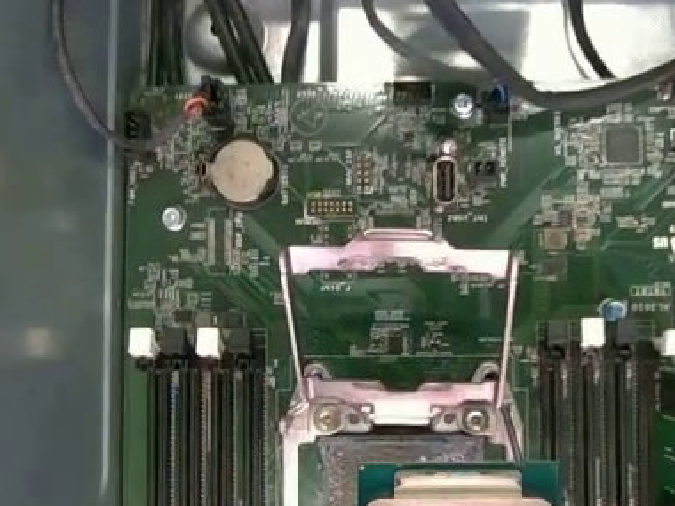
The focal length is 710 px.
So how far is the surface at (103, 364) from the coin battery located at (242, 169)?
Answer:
approximately 7.5 cm
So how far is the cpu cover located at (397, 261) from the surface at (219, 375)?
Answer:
approximately 6.6 cm
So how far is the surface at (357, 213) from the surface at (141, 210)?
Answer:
approximately 7.1 cm
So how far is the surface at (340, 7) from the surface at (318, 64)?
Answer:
approximately 2.2 cm
